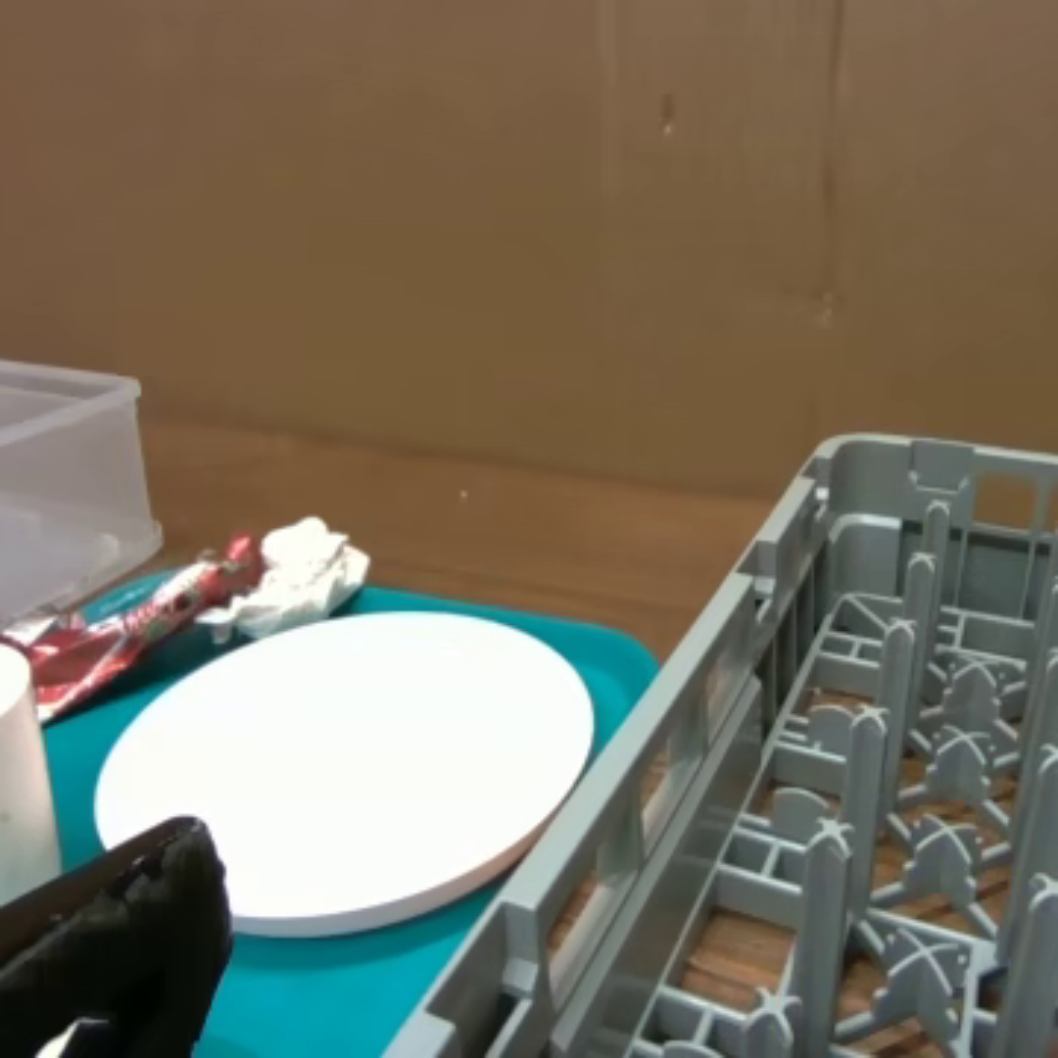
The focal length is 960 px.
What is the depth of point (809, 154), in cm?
56.6
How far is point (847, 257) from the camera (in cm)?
58.1
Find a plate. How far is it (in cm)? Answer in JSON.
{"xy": [371, 747], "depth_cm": 40.4}
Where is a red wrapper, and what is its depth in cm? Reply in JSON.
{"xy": [77, 650], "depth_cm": 42.6}
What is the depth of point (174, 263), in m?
0.769
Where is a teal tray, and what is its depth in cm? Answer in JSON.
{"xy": [318, 997], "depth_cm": 29.7}
